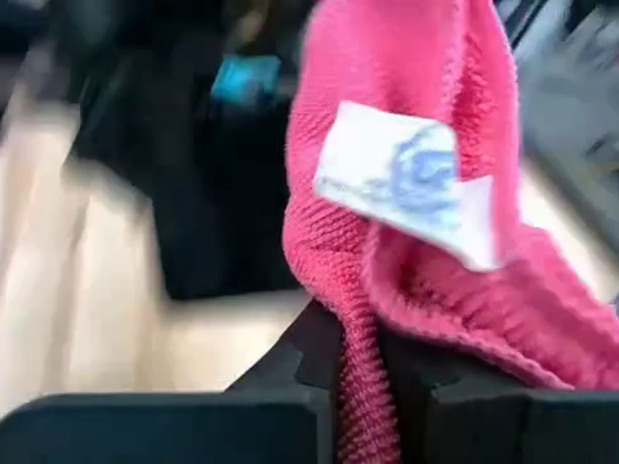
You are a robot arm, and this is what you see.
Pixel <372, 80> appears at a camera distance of 9.5 centimeters.
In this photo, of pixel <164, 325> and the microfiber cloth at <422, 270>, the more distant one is pixel <164, 325>.
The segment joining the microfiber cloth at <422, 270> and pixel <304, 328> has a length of 2.7 centimeters.
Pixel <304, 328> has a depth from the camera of 7.8 centimeters.
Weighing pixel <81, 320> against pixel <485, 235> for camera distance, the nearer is pixel <485, 235>.
